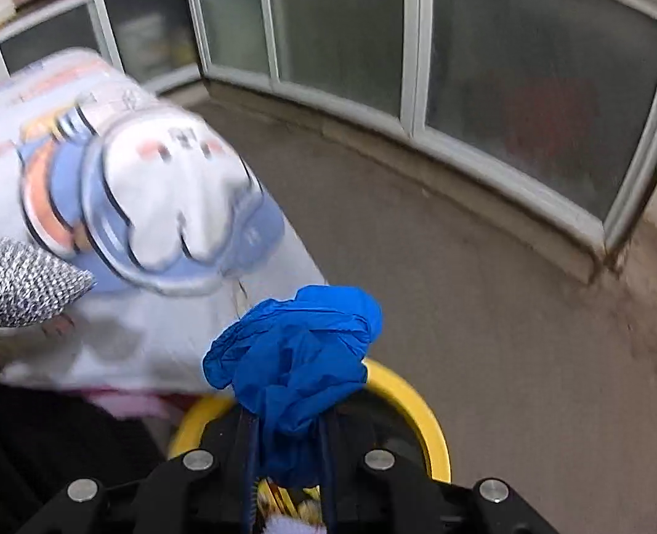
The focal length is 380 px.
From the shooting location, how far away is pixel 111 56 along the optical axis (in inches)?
48.00

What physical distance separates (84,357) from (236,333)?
0.235m

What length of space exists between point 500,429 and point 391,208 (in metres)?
0.629

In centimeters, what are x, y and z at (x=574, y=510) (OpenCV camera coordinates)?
(46.2, 42.1, 46.7)

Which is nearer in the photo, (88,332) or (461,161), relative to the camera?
(88,332)

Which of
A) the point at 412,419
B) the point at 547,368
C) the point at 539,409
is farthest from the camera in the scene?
the point at 547,368

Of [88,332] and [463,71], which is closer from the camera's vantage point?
[88,332]

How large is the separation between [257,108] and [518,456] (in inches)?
58.39

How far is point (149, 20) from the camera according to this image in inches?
49.85

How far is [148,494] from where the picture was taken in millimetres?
61

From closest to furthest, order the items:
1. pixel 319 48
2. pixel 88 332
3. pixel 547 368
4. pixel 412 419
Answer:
pixel 88 332
pixel 412 419
pixel 547 368
pixel 319 48

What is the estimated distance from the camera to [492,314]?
767 millimetres

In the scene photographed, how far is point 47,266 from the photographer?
10.4cm

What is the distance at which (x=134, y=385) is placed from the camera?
29.4 centimetres

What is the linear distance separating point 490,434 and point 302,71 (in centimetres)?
117.6

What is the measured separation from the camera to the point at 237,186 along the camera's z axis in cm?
30.4

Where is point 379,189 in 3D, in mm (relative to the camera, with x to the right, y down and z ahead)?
(149, -223, 1070)

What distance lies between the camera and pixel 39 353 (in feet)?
0.813

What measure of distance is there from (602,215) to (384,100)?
2.156 ft

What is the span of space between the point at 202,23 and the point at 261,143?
72.9 cm

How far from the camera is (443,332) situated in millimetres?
742

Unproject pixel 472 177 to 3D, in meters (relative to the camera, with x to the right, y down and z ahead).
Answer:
(0.371, -0.232, 0.905)

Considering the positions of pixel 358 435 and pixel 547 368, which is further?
pixel 547 368
